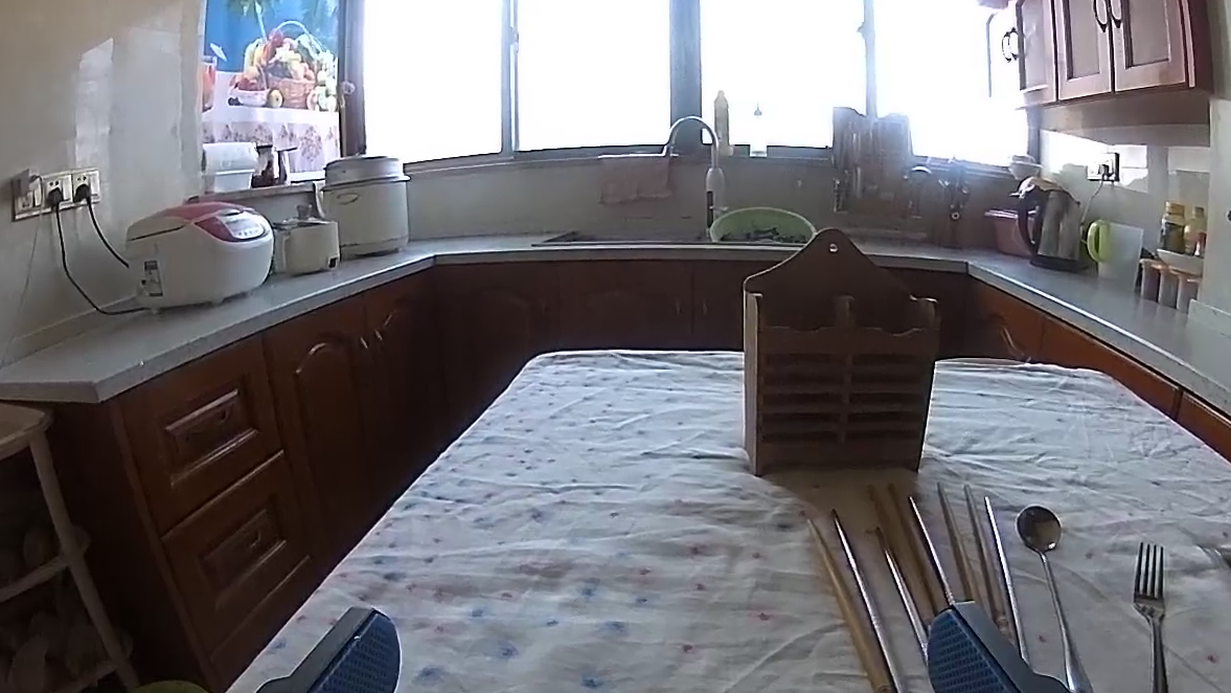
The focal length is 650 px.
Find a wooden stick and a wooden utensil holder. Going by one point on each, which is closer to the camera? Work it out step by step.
Wooden stick: at (871, 661), depth: about 29.0 cm
Wooden utensil holder: at (842, 349), depth: about 46.1 cm
Depths: 29.0 < 46.1
Closer to the camera: wooden stick
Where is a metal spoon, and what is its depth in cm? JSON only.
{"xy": [1040, 529], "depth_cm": 38.2}
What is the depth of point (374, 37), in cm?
210.0
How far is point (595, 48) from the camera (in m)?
2.08
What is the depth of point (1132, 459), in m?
0.49
